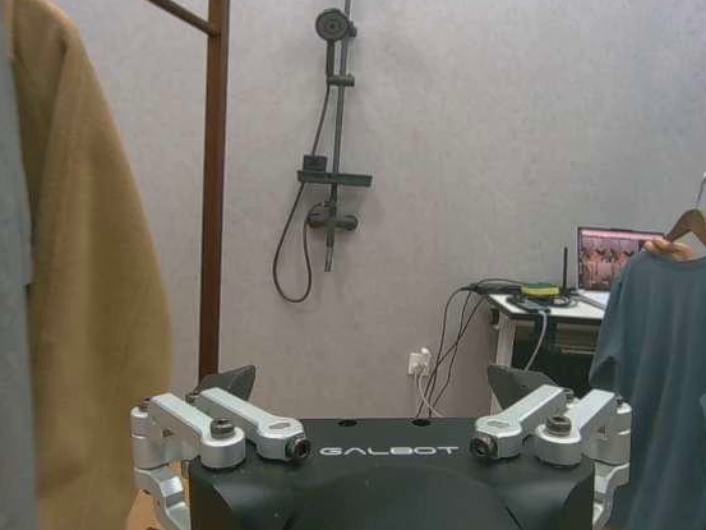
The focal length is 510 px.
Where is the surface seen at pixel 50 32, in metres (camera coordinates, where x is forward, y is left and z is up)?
(0.514, 0.314, 0.241)

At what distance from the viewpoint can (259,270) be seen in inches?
78.12

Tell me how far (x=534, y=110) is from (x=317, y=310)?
1.135m

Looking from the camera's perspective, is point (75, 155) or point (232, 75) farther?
point (232, 75)

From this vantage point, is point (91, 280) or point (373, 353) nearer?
point (91, 280)

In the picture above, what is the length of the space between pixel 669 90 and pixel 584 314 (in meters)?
1.043

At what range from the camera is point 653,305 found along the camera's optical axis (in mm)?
1144

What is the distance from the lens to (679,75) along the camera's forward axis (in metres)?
1.903

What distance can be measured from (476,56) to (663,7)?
71.2 cm

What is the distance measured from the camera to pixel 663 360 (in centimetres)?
110.7

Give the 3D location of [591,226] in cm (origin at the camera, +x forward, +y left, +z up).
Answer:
(197.6, -93.1, 14.9)

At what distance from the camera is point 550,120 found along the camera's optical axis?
6.302ft

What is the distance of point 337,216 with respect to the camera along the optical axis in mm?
1945

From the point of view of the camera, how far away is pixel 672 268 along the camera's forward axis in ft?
3.653

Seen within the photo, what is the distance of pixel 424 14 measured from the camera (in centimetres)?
186.7

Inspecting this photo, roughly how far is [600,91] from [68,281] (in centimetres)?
197.6

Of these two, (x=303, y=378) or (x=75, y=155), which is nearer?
(x=75, y=155)

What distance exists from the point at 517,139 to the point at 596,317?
2.548 feet

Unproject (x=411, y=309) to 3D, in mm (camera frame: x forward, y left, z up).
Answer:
(2010, -232, -177)

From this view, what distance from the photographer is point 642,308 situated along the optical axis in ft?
3.938

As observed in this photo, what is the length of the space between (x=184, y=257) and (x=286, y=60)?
849 millimetres
